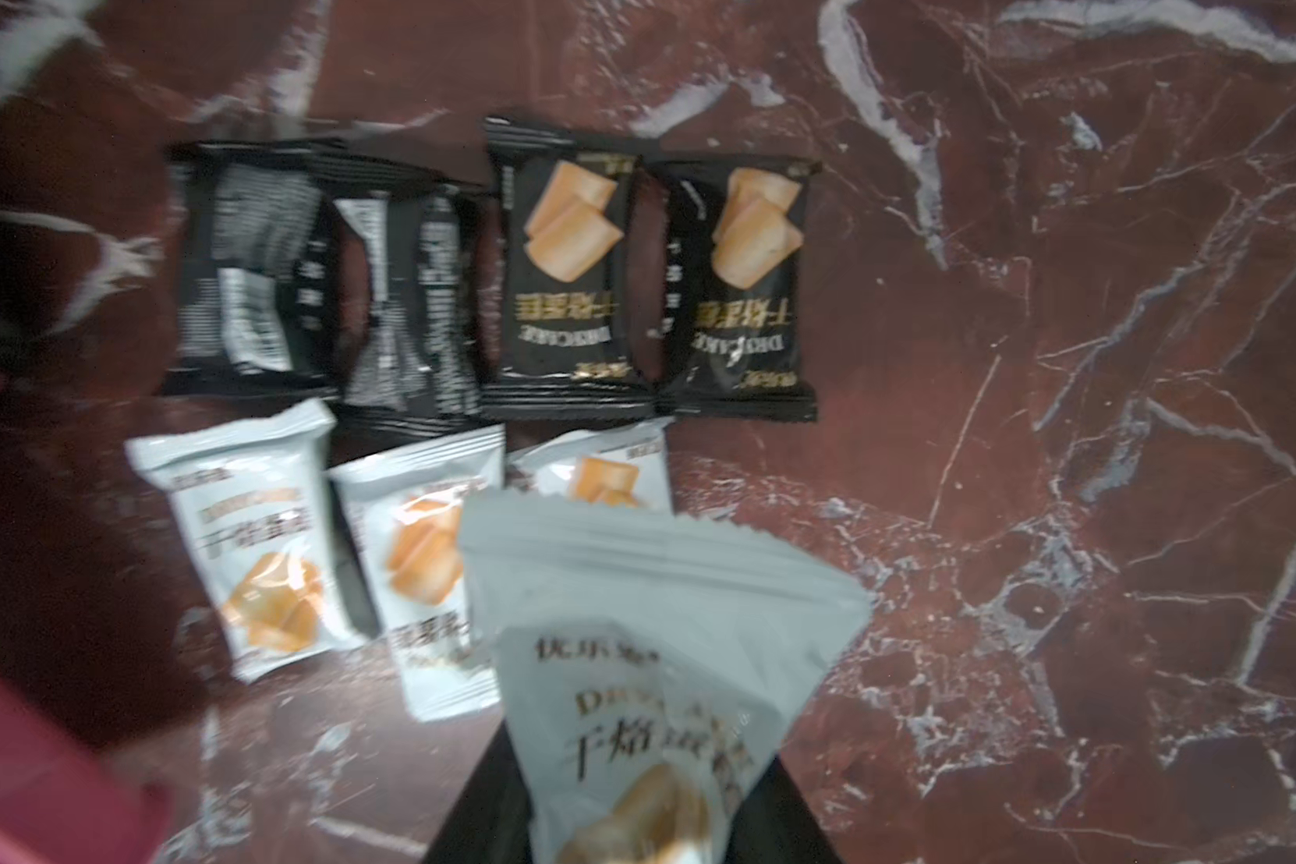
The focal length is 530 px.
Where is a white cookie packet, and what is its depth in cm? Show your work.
Position in the image: (240, 474)
Edges: (227, 423), (281, 665)
Size in the image = sqrt((281 - 227)**2 + (665 - 423)**2) = 248 px
True size ~ 7.4 cm
Depth = focal length * true size / size in the image = 530 * 7.4 / 248 = 15.8 cm
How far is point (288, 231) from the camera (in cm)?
15.3
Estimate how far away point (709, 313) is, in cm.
15.6
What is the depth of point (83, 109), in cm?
16.8
